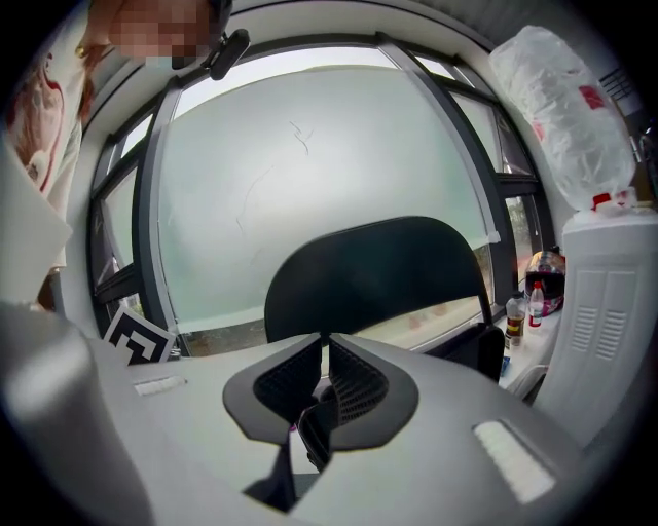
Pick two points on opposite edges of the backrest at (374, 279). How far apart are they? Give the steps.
Real size ≈ 17.0 cm
Edge pixels: (369, 224), (378, 321)
Size in the image = √((378 − 369)² + (321 − 224)²) = 97 px
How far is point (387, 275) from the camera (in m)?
0.254
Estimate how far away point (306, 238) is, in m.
0.537
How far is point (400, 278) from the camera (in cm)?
25.4
